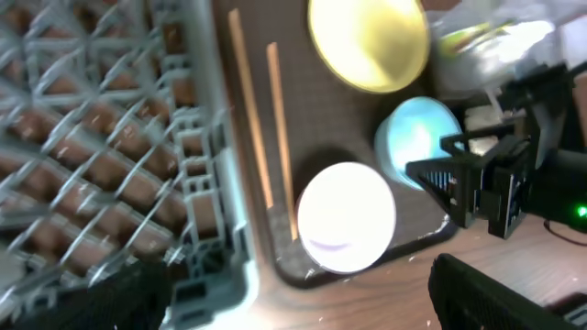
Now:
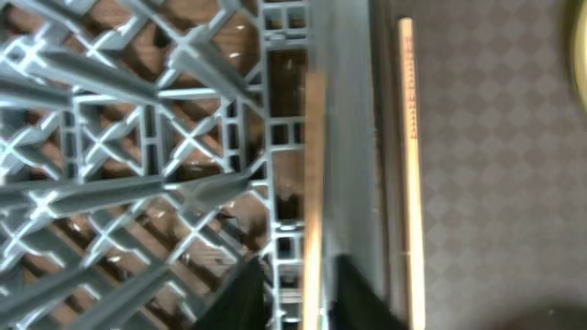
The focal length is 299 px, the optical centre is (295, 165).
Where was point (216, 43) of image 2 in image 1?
[126, 15]
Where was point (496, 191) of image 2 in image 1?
[290, 93]
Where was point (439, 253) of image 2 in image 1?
[267, 126]
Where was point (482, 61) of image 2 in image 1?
[273, 32]
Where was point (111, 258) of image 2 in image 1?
[61, 149]
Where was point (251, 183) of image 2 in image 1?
[157, 90]
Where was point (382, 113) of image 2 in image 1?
[226, 55]
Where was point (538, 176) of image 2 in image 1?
[308, 85]
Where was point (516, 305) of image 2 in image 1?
[309, 150]
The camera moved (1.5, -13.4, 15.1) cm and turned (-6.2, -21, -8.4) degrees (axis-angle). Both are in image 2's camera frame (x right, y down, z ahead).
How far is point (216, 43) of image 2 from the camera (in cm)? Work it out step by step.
Same point in image 1: (126, 15)
Lens distortion: small
With the camera's turn undone = (126, 15) rotated by (6.2, 21, 8.4) degrees = (268, -22)
Disparity in y = -22 − 43 = -65 px
Pixels from centre = -22 − 165 = -187 px
Depth = (focal length × move down − pixels from centre × move ahead) / disparity = (299 × (-13.4) − (-187) × 15.1) / (-65) = (-4006.6 − (-2823.7)) / (-65) = -1182.9 / (-65) = 18.2 cm
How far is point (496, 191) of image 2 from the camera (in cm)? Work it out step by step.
Same point in image 1: (290, 93)
Lens distortion: small
With the camera's turn undone = (290, 93) rotated by (6.2, 21, 8.4) degrees = (420, 60)
Disparity in y = 60 − 191 = -131 px
Pixels from centre = 60 − 165 = -105 px
Depth = (focal length × move down − pixels from centre × move ahead) / disparity = (299 × (-13.4) − (-105) × 15.1) / (-131) = (-4006.6 − (-1585.5)) / (-131) = -2421.1 / (-131) = 18.5 cm
